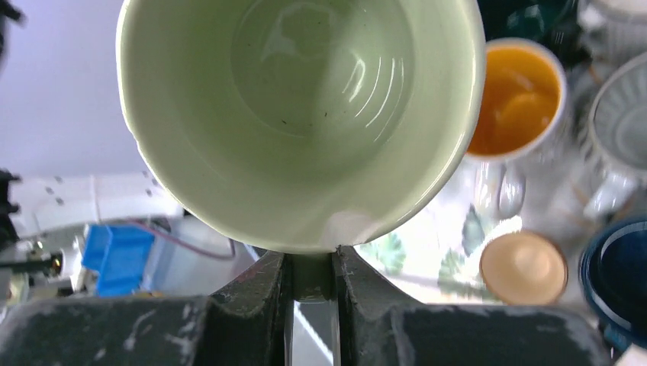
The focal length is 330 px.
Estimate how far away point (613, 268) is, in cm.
27.2
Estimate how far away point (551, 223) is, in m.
0.307
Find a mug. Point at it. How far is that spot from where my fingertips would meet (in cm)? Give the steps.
Where the fingertips would meet: at (314, 230), depth: about 14.9 cm
Mug: at (612, 135), depth: about 27.9 cm
Forward = object depth - fingertip depth = 27.9 - 14.9 = 13.0 cm
Right of the fingertips: about 25.1 cm
Down from the fingertips: about -6.3 cm
Straight-line distance = sqrt(forward^2 + right^2 + down^2) = sqrt(13.0^2 + 25.1^2 + (-6.3)^2) = 29.0 cm
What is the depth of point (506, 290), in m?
0.279
